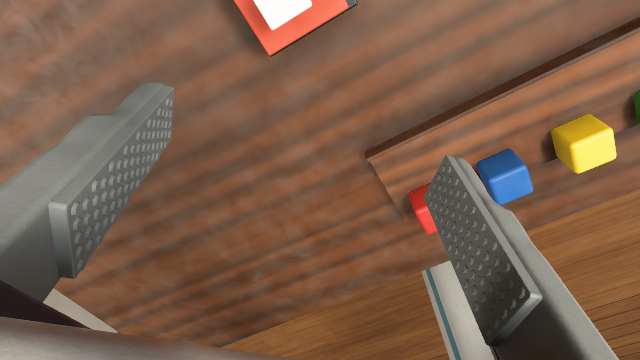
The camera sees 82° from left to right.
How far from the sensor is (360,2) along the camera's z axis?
0.410m

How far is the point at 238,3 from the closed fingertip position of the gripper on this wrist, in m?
0.259

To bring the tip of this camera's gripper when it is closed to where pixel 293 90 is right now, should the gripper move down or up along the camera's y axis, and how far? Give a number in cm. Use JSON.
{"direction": "up", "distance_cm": 9.9}

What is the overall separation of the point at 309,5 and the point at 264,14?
3.8cm

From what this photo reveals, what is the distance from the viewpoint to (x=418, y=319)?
2.059m

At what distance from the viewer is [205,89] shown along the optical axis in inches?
18.18

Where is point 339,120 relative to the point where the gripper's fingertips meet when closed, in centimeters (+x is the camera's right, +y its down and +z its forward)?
(2.9, -6.6, 34.3)

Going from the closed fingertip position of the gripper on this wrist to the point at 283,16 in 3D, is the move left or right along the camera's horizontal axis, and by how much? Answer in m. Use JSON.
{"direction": "left", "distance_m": 0.027}

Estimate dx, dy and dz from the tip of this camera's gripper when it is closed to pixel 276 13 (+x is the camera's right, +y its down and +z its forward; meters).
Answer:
(-0.032, -0.124, 0.159)

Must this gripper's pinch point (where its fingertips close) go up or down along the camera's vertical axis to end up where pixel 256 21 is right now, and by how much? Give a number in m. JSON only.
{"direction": "up", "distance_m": 0.138}

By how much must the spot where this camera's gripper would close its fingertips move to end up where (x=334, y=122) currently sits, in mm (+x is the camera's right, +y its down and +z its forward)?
(23, -63, 344)

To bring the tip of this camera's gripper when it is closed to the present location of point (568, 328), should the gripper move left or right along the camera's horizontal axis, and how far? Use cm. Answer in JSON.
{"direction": "right", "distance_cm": 5.9}

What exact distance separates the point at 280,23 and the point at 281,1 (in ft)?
0.055

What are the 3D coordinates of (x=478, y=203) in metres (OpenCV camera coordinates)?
(0.052, 0.008, 0.122)

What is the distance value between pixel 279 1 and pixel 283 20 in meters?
0.015

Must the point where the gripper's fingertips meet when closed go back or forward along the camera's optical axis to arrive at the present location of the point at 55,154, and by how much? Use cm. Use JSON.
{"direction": "back", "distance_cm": 6.2}

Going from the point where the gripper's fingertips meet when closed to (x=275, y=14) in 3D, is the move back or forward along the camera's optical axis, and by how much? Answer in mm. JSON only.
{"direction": "forward", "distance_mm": 159}

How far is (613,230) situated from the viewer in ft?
5.627

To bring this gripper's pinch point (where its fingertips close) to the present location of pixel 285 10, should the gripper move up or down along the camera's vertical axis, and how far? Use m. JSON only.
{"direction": "up", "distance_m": 0.126}

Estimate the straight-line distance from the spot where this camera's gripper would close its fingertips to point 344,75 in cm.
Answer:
33.2
